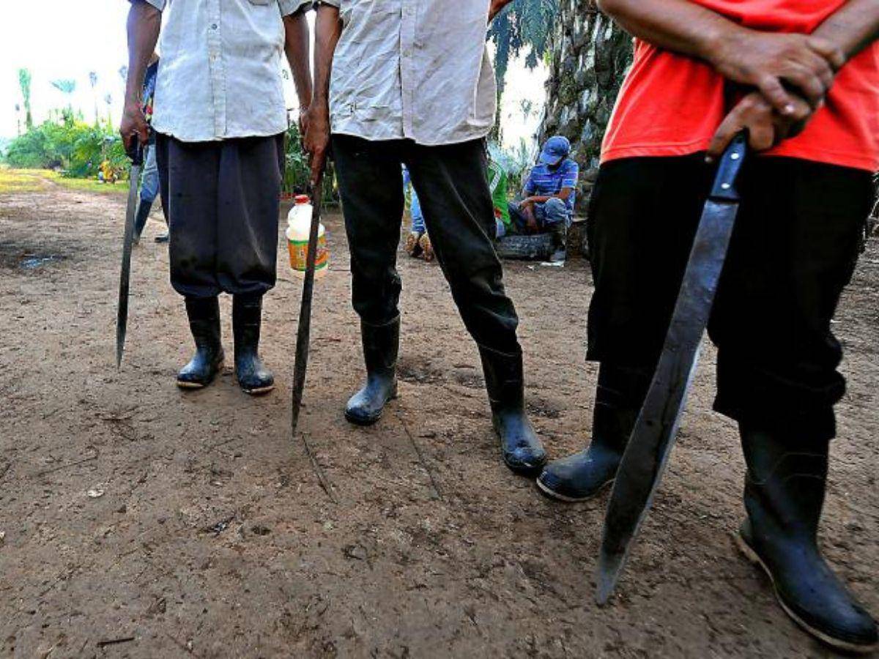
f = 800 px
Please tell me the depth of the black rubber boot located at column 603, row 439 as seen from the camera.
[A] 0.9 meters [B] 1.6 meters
B
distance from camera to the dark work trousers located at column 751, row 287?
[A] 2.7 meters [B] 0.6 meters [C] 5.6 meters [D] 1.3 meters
D
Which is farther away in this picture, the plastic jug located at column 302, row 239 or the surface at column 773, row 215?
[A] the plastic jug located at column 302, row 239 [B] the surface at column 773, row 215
A
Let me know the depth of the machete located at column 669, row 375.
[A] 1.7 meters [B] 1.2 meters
B
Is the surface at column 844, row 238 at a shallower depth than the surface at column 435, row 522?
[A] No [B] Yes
B
